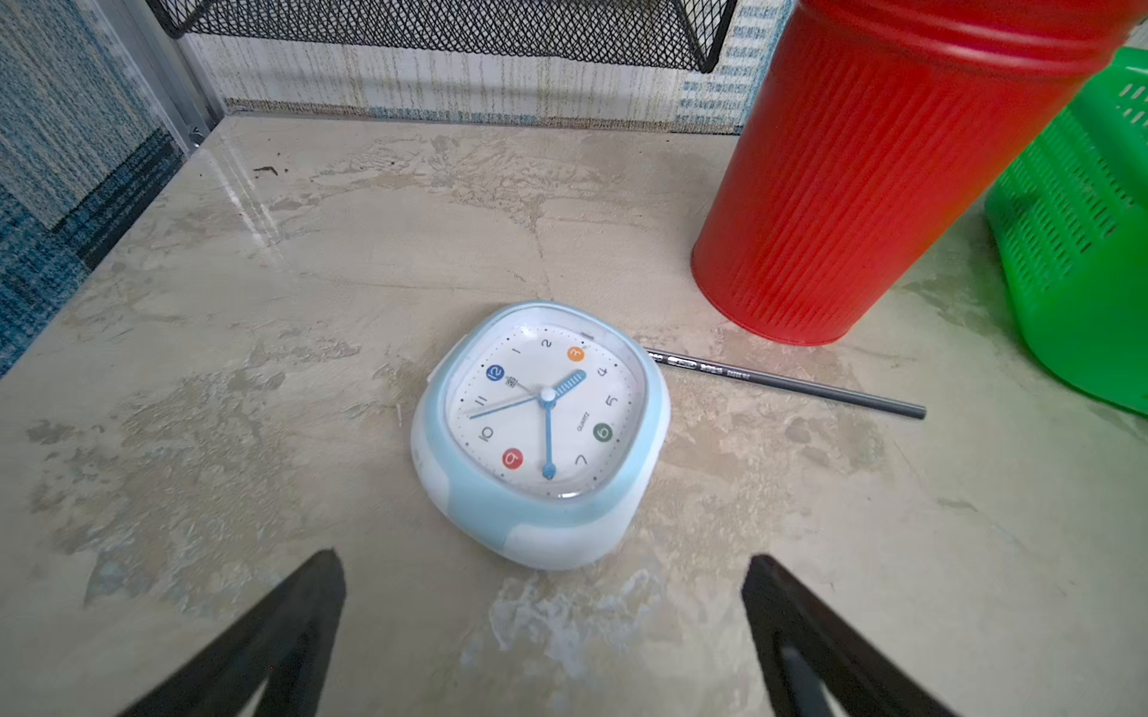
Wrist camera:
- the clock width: 8.9cm
